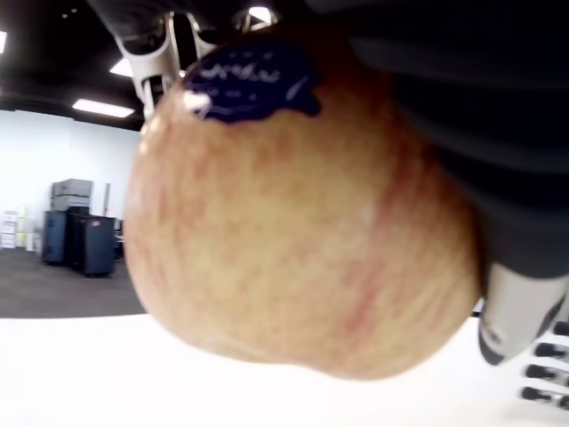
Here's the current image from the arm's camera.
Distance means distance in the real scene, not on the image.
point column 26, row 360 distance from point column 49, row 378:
59 mm
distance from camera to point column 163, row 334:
518 mm
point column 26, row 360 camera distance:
319 mm
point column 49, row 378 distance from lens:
297 mm
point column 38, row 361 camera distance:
328 mm
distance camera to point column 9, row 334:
372 mm
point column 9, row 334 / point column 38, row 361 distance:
103 mm
